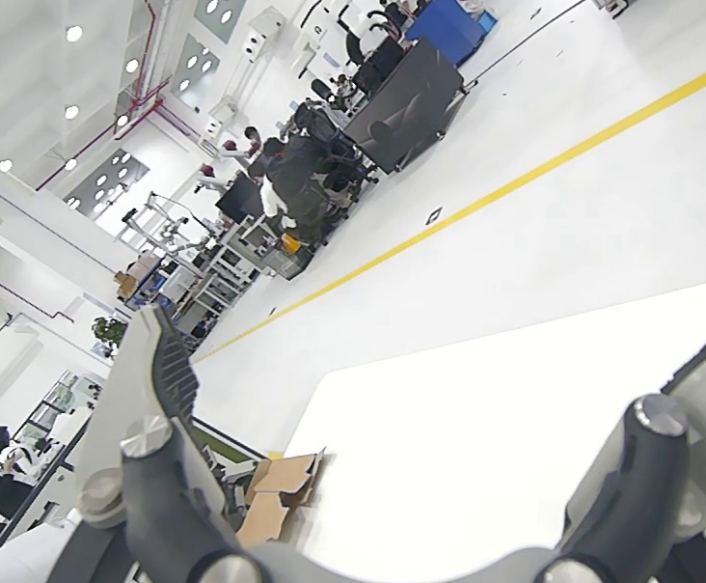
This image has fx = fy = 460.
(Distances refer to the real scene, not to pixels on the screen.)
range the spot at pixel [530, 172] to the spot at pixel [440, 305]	77 cm.
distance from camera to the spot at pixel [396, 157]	347 cm.
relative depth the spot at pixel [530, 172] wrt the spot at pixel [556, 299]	64 cm.
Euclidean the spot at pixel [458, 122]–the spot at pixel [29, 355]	613 cm.
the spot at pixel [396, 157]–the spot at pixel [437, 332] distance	193 cm.
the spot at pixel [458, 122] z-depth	347 cm.
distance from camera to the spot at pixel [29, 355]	638 cm.
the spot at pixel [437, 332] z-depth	195 cm.
